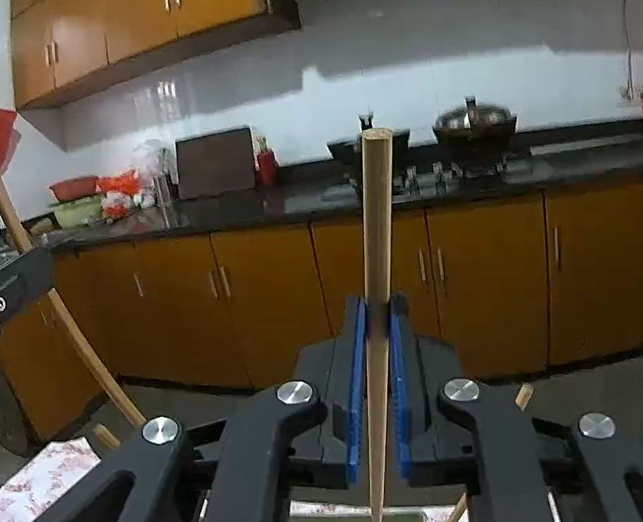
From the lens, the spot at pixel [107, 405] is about 1819 mm away.
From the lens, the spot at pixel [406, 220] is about 1351 mm away.
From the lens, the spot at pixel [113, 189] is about 2133 mm away.
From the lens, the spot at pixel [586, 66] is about 1482 mm away.
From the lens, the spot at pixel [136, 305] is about 1765 mm away.
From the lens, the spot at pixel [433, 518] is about 401 mm away.
